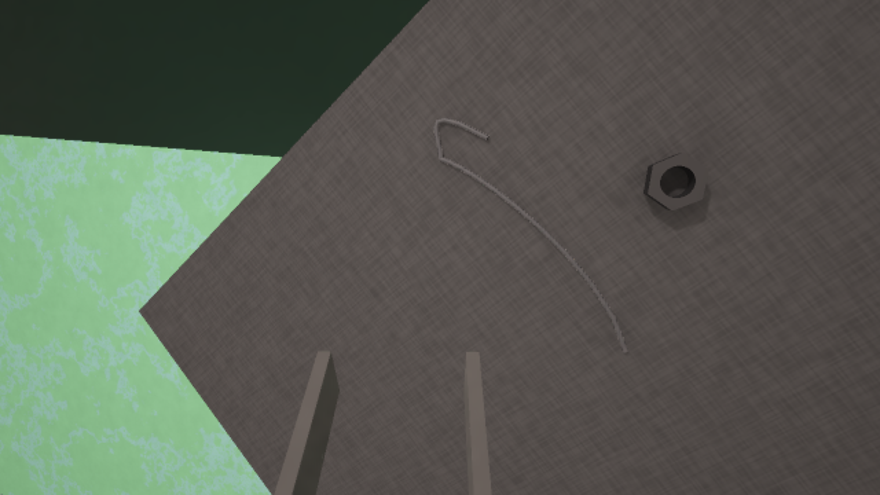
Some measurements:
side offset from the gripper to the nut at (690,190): 7.9 in to the right
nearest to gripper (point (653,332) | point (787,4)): point (653,332)
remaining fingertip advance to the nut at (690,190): 8.9 in
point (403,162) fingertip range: 12.7 in
